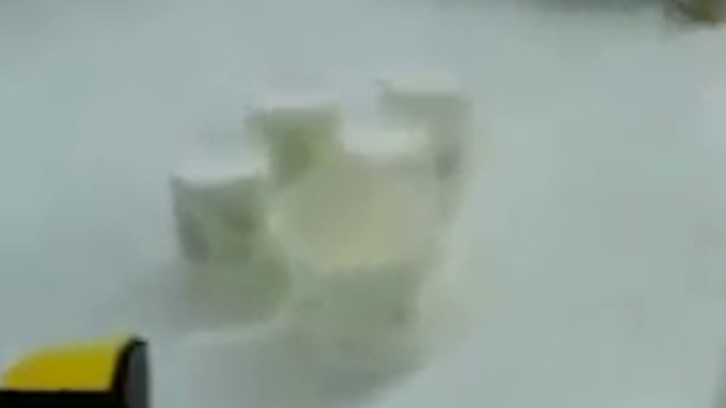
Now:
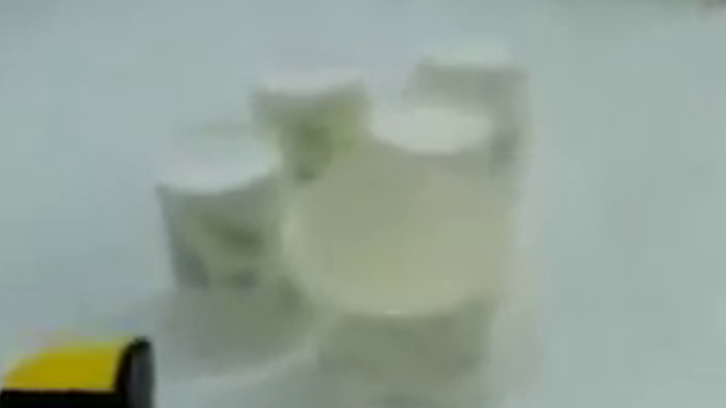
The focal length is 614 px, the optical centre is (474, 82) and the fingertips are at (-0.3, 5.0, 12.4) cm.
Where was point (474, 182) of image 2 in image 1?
[425, 189]
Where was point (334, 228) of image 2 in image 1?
[312, 221]
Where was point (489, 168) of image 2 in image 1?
[436, 178]
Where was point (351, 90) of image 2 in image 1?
[328, 111]
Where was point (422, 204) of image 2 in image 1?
[375, 202]
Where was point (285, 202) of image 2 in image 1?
[271, 198]
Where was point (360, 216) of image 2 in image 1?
[328, 210]
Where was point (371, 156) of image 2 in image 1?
[343, 164]
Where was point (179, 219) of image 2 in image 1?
[186, 204]
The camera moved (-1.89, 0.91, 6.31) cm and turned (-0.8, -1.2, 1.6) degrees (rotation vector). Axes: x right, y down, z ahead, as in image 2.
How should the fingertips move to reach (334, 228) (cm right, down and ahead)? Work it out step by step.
In image 1: (312, 221)
Lens distortion: too large to triangulate
Depth by eye ≈ 19.0 cm
Right of the camera ≈ -4.5 cm
Down from the camera ≈ 4.7 cm
Offset = (right, down, depth) − fingertips = (-4.5, 4.7, 19.0) − (-0.3, 5.0, 12.4) = (-4.2, -0.3, 6.6) cm
Between the fingers? no
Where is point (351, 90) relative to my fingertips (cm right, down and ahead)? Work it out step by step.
In image 1: (328, 111)
Lens distortion: too large to triangulate
Depth by eye ≈ 27.4 cm
Right of the camera = (x − centre x) × depth / focal length = (351 − 474) × 27.4 / 614 = -5.5 cm
Down from the camera = (y − centre y) × depth / focal length = (90 − 82) × 27.4 / 614 = 0.4 cm
Offset = (right, down, depth) − fingertips = (-5.5, 0.4, 27.4) − (-0.3, 5.0, 12.4) = (-5.2, -4.6, 15.0) cm
Between the fingers? no
